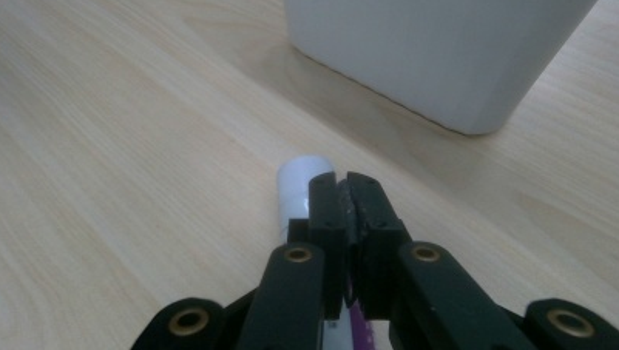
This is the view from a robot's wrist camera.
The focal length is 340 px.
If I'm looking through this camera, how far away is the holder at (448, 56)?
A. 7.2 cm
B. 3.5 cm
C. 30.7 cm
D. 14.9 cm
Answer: D.
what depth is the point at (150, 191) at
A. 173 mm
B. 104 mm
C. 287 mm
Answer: A.
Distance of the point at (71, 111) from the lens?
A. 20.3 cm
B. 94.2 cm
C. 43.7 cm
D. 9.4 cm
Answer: A.
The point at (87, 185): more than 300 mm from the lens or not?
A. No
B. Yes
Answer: A.
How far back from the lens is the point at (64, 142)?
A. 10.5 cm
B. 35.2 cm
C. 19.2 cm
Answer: C.
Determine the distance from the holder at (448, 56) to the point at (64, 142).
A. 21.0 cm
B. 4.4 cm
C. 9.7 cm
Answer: A.
